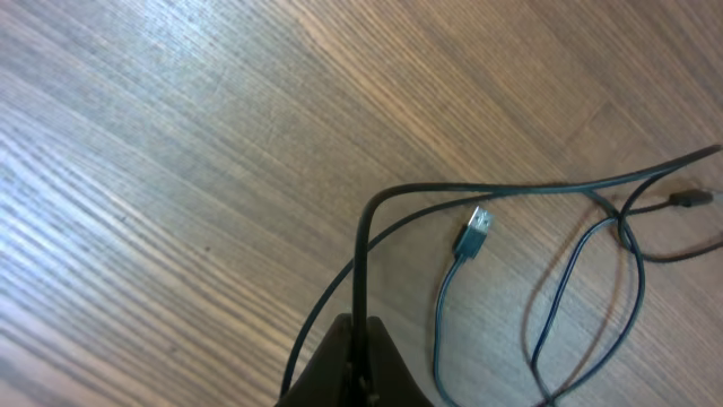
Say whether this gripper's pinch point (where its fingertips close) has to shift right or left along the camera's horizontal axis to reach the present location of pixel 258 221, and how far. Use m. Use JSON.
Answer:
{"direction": "left", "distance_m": 0.056}

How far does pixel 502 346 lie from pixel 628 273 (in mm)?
103

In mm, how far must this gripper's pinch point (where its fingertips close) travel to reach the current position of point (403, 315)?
141

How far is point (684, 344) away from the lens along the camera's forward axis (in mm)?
274

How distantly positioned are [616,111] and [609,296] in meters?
0.126

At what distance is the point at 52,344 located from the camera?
19.7 cm

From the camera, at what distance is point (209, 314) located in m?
0.208

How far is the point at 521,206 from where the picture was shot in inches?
8.96

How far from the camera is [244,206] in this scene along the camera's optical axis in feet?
0.653

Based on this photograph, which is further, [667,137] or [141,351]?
[667,137]

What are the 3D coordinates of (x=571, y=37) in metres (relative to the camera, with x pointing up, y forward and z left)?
(0.097, 0.211, -0.122)

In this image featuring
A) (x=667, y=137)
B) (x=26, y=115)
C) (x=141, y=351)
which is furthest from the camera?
(x=667, y=137)

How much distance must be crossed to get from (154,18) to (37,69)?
5.9cm

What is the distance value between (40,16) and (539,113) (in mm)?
260

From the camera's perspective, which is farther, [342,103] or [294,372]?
[294,372]

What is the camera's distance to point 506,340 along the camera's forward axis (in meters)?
0.246

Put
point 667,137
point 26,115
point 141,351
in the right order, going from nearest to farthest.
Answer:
point 26,115
point 141,351
point 667,137

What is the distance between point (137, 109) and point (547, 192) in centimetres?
23.6

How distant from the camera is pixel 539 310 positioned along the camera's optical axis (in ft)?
0.805

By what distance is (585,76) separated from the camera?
0.218m

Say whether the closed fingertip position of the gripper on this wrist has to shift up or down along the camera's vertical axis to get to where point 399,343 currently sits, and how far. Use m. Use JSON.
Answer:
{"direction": "down", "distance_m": 0.054}

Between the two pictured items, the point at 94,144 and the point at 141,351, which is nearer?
the point at 94,144

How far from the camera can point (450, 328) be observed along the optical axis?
23.6 centimetres

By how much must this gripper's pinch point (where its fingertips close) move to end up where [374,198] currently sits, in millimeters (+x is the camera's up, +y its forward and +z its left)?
(37, 115, -8)

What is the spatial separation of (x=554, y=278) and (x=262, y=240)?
189mm

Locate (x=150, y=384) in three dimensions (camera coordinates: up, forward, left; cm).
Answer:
(-10.5, 21.0, 12.3)

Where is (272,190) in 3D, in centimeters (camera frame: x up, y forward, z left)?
(0.8, 20.0, 4.9)
